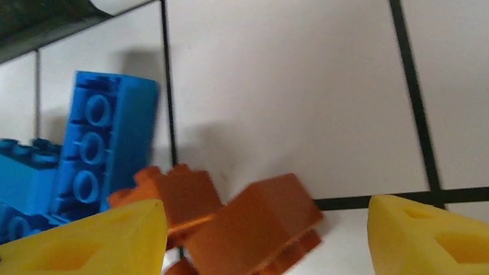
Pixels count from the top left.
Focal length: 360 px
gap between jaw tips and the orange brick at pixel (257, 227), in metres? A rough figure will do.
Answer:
roughly 0.01 m
